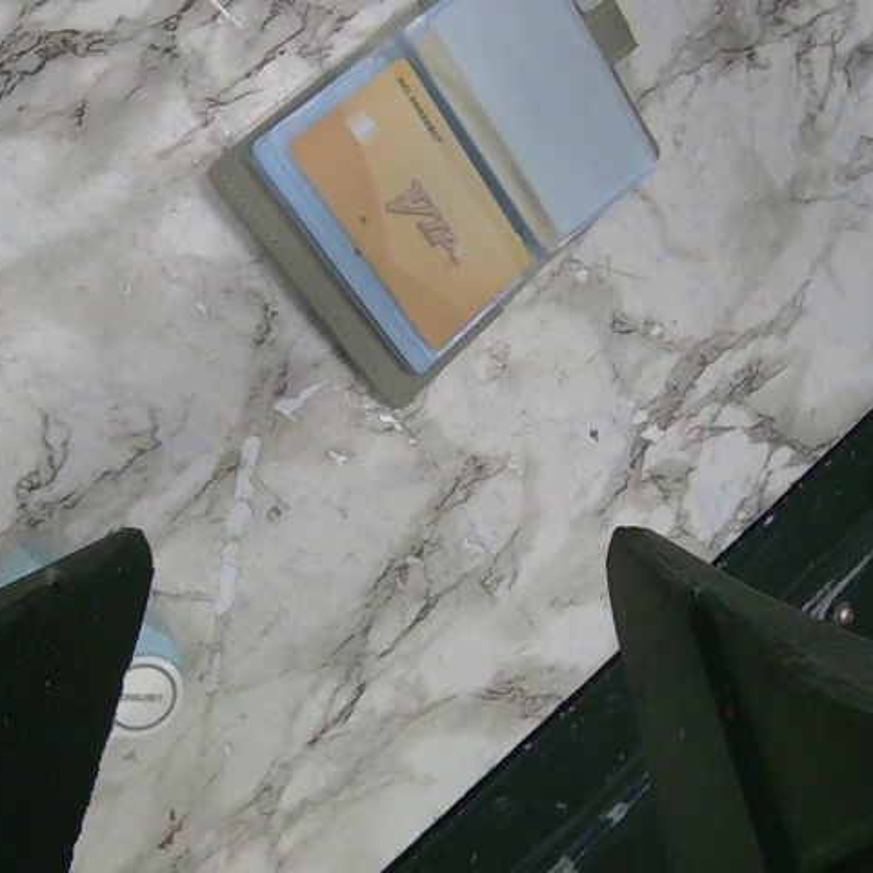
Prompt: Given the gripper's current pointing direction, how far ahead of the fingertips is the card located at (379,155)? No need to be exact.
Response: 0.16 m

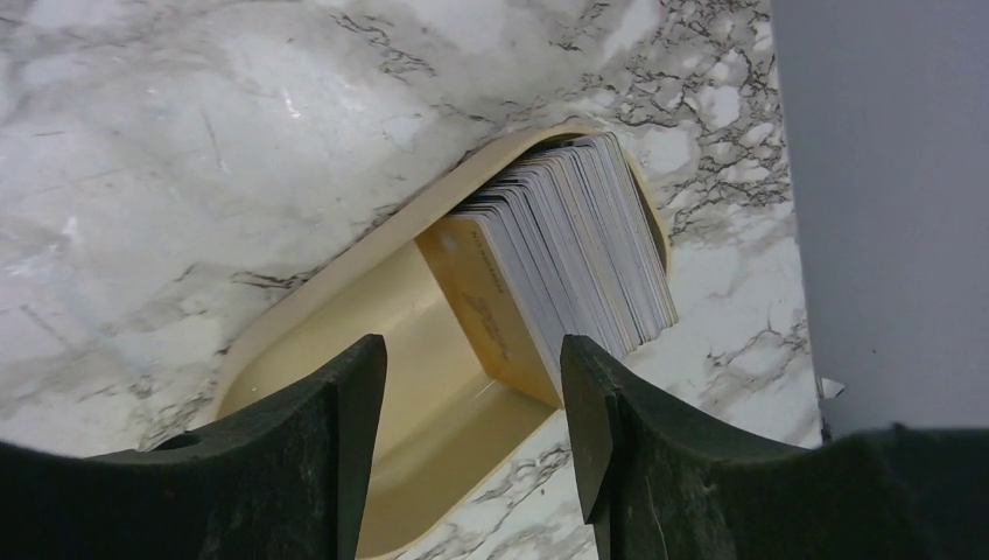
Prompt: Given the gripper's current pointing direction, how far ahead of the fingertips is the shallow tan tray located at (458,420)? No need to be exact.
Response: 0.02 m

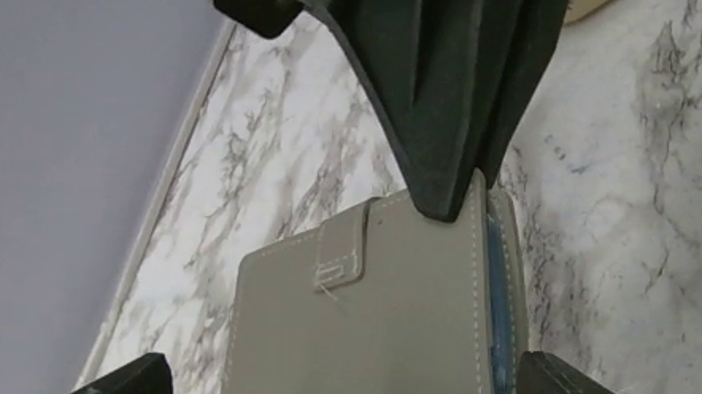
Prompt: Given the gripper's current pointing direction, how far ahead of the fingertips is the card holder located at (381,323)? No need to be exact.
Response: 0.04 m

